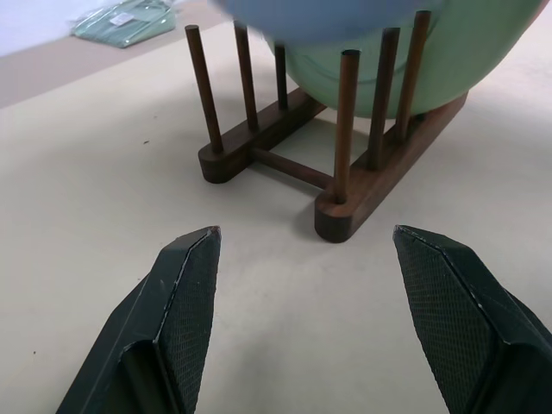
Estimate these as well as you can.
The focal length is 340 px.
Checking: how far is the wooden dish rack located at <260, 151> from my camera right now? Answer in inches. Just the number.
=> 9
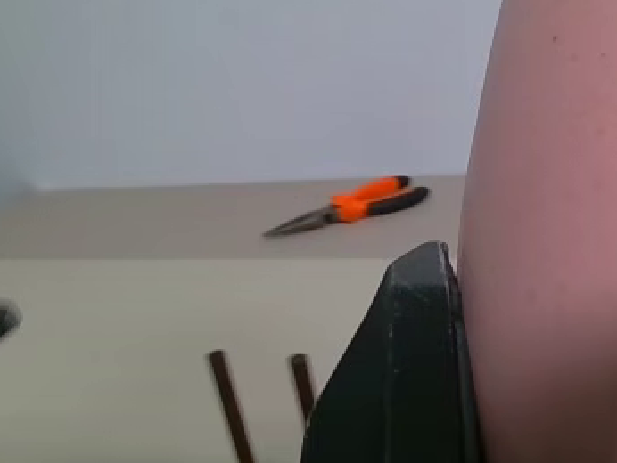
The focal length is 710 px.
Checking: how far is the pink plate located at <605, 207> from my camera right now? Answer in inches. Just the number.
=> 2
